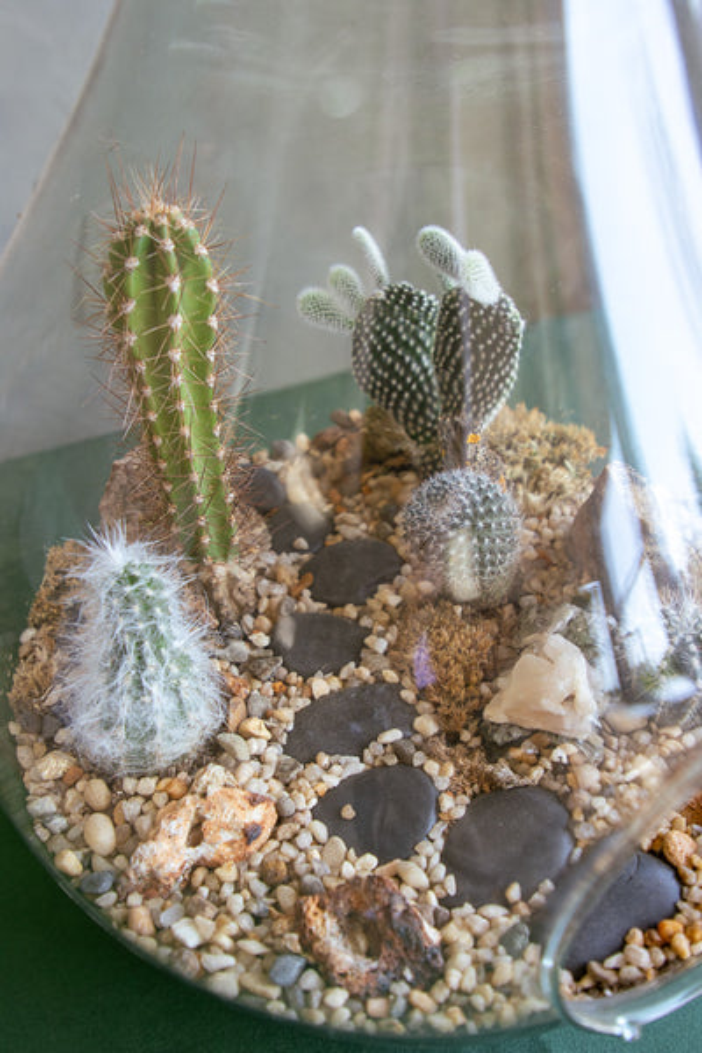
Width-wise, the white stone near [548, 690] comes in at 1.2 inches.
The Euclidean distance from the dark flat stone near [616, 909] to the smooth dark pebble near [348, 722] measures 3.5 inches.
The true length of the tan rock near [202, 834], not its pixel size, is 1.7 inches.
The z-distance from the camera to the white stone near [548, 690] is 13.0 inches.
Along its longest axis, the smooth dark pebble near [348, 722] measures 1.5 inches.
